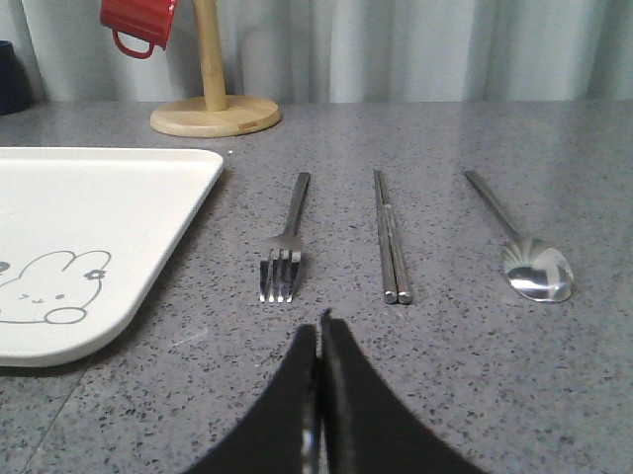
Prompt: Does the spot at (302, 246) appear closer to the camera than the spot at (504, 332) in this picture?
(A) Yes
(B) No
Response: (B)

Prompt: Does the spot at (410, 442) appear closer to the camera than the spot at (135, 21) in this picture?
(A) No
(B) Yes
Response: (B)

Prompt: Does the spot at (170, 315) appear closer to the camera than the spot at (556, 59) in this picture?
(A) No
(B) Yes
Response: (B)

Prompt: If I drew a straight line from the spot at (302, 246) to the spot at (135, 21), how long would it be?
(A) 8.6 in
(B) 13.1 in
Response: (B)

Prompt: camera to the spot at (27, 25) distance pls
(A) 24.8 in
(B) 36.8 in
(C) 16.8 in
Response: (A)

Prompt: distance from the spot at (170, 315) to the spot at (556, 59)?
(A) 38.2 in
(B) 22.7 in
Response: (B)

